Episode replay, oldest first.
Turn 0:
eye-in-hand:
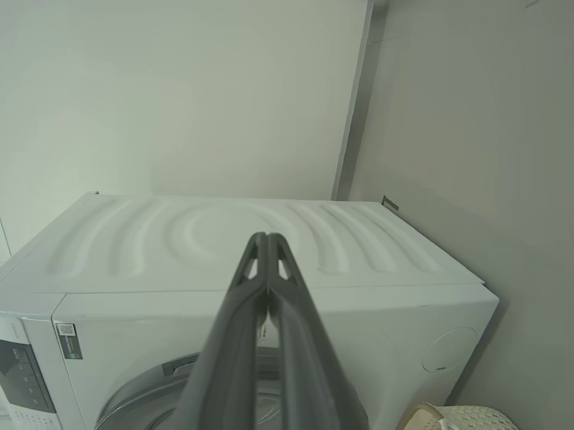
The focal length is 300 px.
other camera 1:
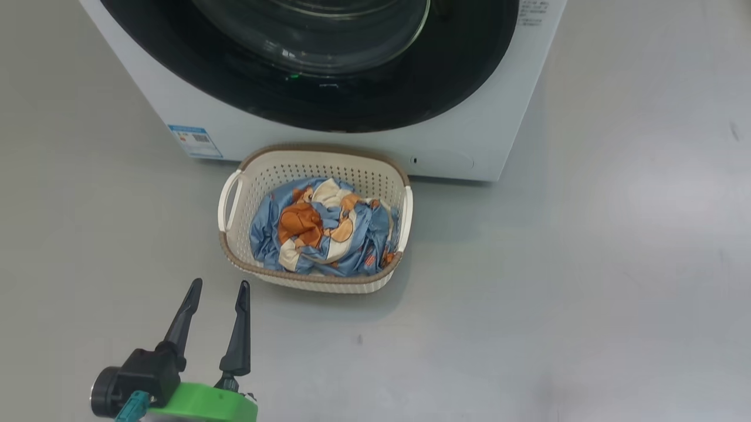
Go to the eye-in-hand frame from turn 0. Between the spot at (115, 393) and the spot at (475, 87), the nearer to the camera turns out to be the spot at (115, 393).
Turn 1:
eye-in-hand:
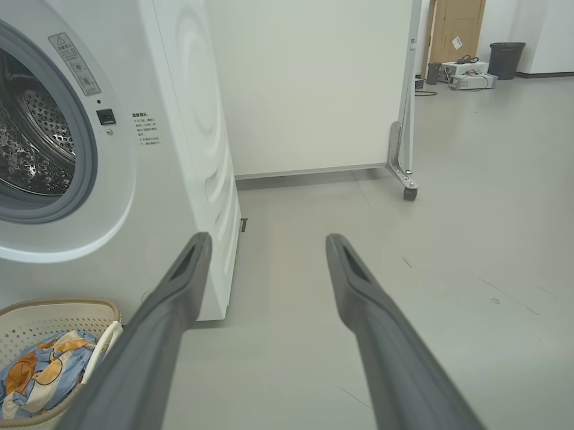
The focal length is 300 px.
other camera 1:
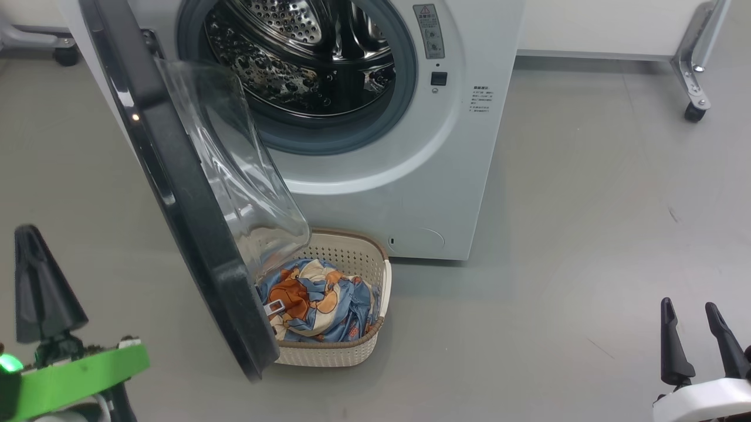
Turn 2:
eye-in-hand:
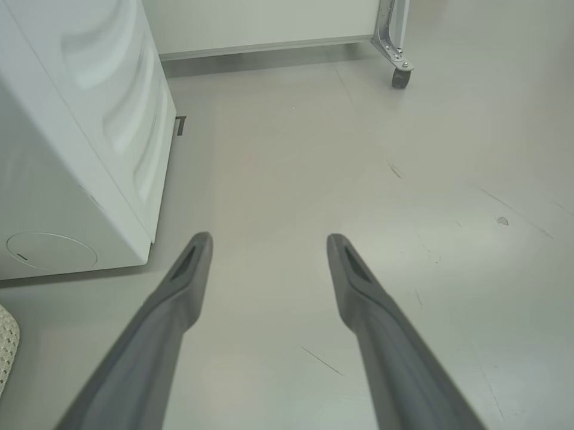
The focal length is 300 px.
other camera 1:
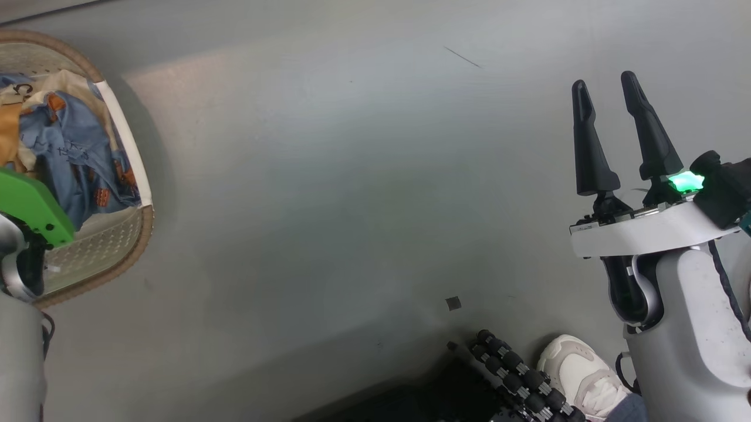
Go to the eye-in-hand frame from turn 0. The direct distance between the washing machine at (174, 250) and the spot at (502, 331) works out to 19.3 inches.
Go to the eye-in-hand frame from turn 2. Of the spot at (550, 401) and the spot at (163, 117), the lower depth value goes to the spot at (550, 401).
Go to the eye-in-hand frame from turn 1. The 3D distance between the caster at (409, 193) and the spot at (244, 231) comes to 19.9 inches.
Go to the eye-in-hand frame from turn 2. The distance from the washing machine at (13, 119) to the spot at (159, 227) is 10.7 inches.
